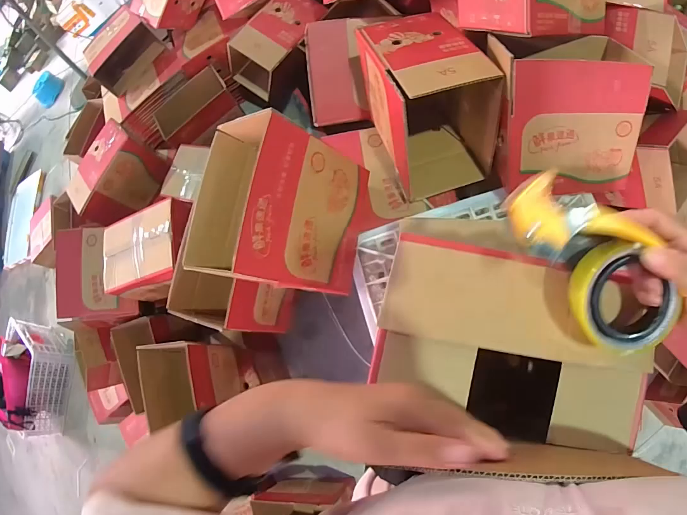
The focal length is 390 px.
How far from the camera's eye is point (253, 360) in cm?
112.3

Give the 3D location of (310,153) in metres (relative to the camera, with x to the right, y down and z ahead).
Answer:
(-0.060, -0.177, 0.657)

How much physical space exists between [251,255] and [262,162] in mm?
141

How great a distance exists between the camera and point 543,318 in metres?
0.301

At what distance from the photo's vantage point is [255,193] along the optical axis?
57.6 centimetres

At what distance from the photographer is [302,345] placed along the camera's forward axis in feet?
4.345

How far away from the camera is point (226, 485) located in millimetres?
237

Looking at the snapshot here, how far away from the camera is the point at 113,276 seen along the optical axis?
877 millimetres

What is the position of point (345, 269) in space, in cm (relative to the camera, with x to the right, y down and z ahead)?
(0.3, 2.3, 76.6)

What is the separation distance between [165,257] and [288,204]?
400 millimetres

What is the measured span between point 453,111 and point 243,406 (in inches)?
31.69

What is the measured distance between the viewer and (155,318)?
1031mm

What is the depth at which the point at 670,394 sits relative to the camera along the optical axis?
0.844 metres

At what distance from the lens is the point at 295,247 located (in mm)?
650

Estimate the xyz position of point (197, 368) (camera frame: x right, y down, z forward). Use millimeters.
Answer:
(-356, 254, 857)

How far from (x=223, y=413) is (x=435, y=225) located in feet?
1.504
